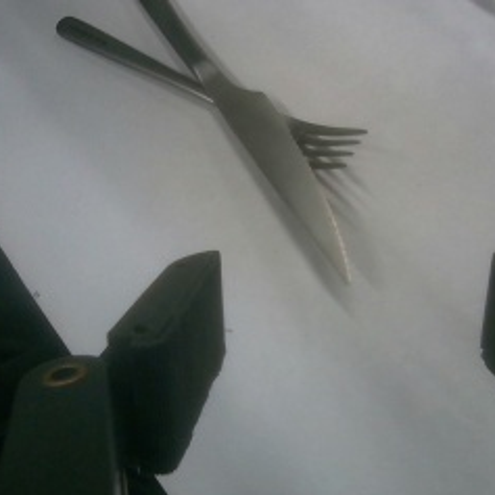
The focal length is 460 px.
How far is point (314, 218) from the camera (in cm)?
17.6
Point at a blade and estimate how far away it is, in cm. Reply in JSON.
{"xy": [255, 122], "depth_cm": 19.7}
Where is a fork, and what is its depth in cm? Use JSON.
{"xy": [318, 138], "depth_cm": 20.4}
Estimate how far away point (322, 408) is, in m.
0.170
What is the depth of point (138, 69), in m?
0.228
